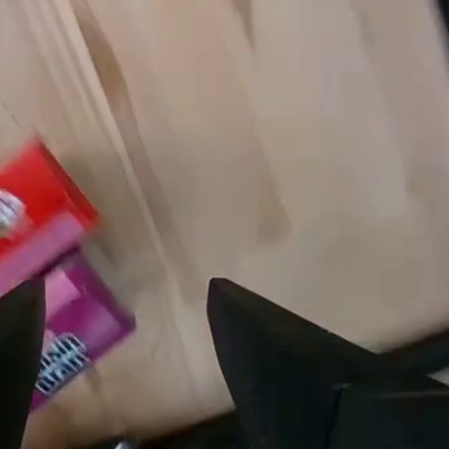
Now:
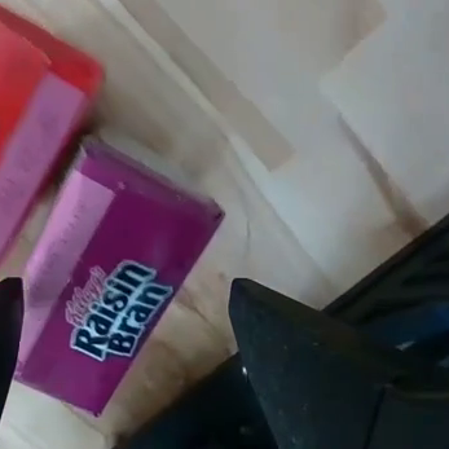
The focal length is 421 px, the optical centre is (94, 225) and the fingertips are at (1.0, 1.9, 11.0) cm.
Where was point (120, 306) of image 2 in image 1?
[55, 359]
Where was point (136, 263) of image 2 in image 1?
[74, 336]
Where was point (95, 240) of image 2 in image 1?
[57, 315]
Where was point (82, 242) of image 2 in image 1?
[49, 315]
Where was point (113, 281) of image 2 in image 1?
[56, 342]
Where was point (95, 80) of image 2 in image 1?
[91, 222]
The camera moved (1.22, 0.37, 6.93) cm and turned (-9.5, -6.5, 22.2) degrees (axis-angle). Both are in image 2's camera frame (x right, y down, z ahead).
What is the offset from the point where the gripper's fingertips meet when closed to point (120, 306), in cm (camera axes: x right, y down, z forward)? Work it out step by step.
Match in image 1: (55, 359)
Lens distortion: small
Without the rotation = (55, 359) rotated by (9.5, 6.5, -22.2) degrees = (141, 283)
Disparity in y = 283 - 306 = -23 px
Pixels from centre = 283 - 225 = 58 px
Depth = (focal length · move down - pixels from centre · move ahead) / disparity = (421 · 0.37 - 58 · 6.93) / (-23) = (155.77 - 401.94) / (-23) = -246.17 / (-23) = 10.7 cm
Right of the camera = (x - centre x) · depth / focal length = (120 - 94) · 10.7 / 421 = 0.7 cm
Down from the camera = (y - centre y) · depth / focal length = (306 - 225) · 10.7 / 421 = 2.1 cm
From the fingertips = (right, down, depth) - fingertips = (0.7, 2.1, 10.7) - (1.0, 1.9, 11.0) = (-0.3, 0.2, -0.3) cm
Between the fingers? yes
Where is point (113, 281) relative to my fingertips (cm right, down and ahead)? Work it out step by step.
Match in image 1: (56, 342)
Lens distortion: small
Without the rotation = (56, 342) rotated by (9.5, 6.5, -22.2) degrees = (136, 268)
Disparity in x = 136 - 113 = 23 px
Pixels from centre = 136 - 94 = 42 px
Depth = (focal length · move right - pixels from centre · move ahead) / disparity = (421 · 1.22 - 42 · 6.93) / 23 = (513.62 - 291.06) / 23 = 222.56 / 23 = 9.7 cm
Right of the camera = (x - centre x) · depth / focal length = (113 - 94) · 9.7 / 421 = 0.4 cm
Down from the camera = (y - centre y) · depth / focal length = (281 - 225) · 9.7 / 421 = 1.3 cm
From the fingertips = (right, down, depth) - fingertips = (0.4, 1.3, 9.7) - (1.0, 1.9, 11.0) = (-0.6, -0.6, -1.3) cm
Between the fingers? maybe
